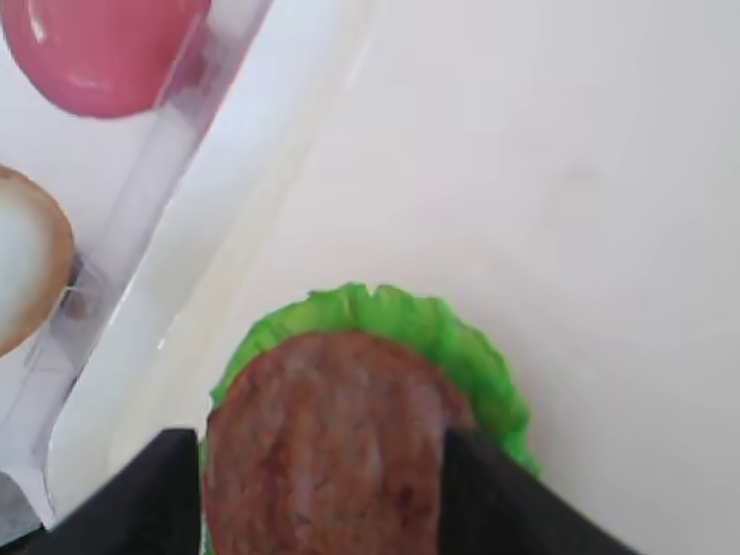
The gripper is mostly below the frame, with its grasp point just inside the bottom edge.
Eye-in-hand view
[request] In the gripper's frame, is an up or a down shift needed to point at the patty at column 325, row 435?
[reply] down
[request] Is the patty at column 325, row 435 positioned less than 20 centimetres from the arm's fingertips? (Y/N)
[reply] Y
